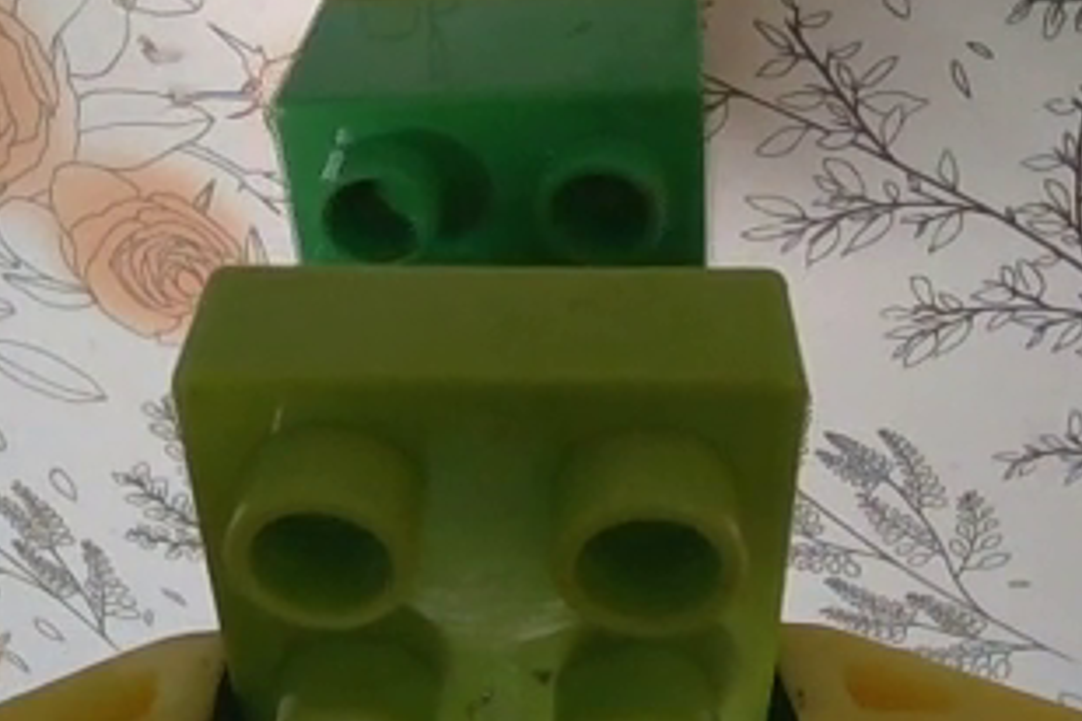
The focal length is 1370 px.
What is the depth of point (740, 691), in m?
0.081
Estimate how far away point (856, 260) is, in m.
0.190
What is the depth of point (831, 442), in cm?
20.6
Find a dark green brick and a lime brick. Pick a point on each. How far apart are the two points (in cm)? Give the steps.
Dark green brick: at (491, 124), depth ≈ 9.6 cm
Lime brick: at (491, 631), depth ≈ 8.0 cm
Difference across the image ≈ 3.0 cm
Depth difference = 9.6 - 8.0 = 1.6 cm
Straight-line distance = sqrt(difference across the image^2 + depth difference^2) = sqrt(3.0^2 + 1.6^2) = 3.4 cm
